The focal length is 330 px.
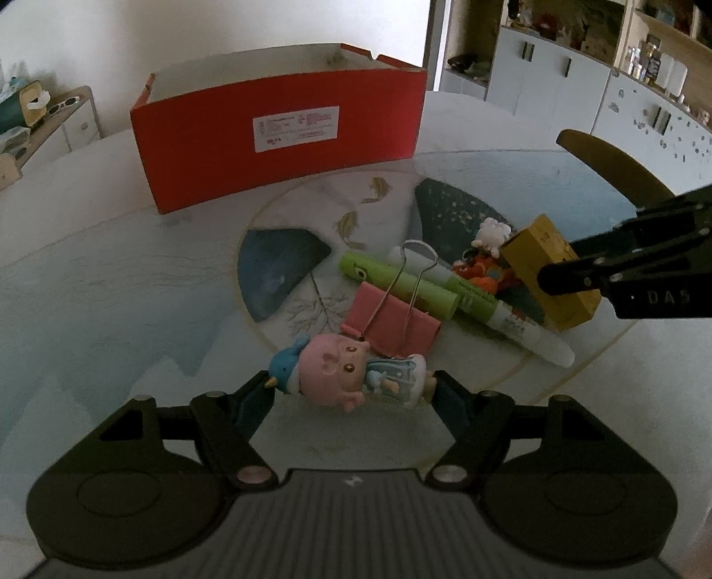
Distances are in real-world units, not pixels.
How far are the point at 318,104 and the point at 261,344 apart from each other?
20.3 centimetres

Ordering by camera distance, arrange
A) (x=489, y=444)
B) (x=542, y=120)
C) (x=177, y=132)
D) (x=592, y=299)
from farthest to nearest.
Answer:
(x=542, y=120) > (x=177, y=132) > (x=592, y=299) > (x=489, y=444)

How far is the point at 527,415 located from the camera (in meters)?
0.082

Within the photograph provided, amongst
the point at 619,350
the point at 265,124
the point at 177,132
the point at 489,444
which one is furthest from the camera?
the point at 265,124

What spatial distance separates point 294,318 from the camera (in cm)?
19.9

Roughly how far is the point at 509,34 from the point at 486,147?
223.7 cm

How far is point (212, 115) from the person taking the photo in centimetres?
21.6

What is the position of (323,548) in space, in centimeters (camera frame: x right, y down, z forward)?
(-0.4, 3.7, 3.8)

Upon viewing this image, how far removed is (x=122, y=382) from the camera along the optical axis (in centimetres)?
16.0

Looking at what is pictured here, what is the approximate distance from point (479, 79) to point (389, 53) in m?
1.590

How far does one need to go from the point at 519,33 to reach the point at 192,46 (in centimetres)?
208.0

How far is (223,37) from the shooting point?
0.782 meters

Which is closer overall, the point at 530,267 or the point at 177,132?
the point at 530,267

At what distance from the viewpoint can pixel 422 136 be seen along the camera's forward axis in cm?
39.2

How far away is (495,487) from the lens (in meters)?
0.049

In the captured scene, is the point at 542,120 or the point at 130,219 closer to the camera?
the point at 130,219

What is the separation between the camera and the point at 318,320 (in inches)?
7.84

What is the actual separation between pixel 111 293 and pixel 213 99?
0.165 m

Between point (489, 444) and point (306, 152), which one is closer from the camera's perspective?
point (489, 444)

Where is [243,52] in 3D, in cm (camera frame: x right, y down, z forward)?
(-14.3, -31.8, 33.5)

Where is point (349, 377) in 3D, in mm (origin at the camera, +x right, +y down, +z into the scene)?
(-1, 33, 132)

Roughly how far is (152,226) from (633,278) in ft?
1.095

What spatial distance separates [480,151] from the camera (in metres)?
0.384
